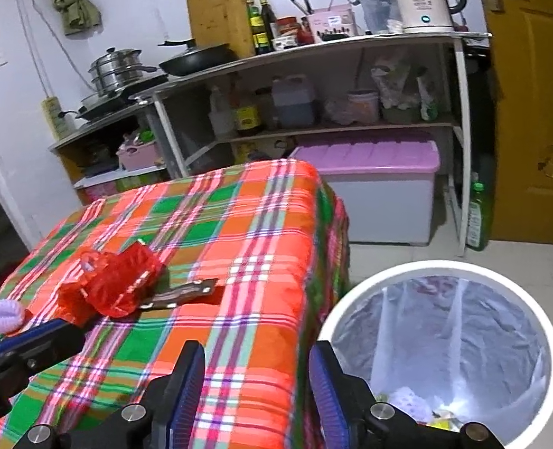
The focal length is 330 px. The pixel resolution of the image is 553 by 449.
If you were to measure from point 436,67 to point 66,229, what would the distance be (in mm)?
1311

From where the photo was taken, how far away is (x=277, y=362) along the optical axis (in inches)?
9.15

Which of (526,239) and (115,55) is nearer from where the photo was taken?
(526,239)

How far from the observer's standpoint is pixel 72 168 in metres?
1.429

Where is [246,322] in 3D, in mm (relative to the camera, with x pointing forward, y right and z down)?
(274, -26, 85)

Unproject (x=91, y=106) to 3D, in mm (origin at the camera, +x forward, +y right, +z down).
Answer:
(1214, -805, -559)

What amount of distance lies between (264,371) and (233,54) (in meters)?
1.290

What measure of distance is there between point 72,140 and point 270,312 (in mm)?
1488

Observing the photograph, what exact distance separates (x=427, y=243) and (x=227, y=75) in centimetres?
102.2

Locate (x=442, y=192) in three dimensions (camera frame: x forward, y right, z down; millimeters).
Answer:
(1358, 765, -166)

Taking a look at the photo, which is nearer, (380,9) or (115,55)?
(380,9)

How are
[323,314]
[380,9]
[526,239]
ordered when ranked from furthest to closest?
[526,239] → [380,9] → [323,314]

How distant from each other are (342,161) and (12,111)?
149.7 cm

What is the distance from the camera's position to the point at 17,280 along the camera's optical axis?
474 mm

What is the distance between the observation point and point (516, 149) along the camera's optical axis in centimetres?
82.4

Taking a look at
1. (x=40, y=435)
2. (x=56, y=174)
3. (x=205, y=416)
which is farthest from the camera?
(x=56, y=174)

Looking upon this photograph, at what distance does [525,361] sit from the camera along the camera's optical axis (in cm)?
24.6

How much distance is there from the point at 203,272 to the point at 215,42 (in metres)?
1.250

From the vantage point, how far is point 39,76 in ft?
3.919

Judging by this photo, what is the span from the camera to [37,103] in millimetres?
1201

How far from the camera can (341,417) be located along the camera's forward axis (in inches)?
2.88

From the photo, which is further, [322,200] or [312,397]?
[322,200]

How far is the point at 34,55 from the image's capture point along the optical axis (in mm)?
1139
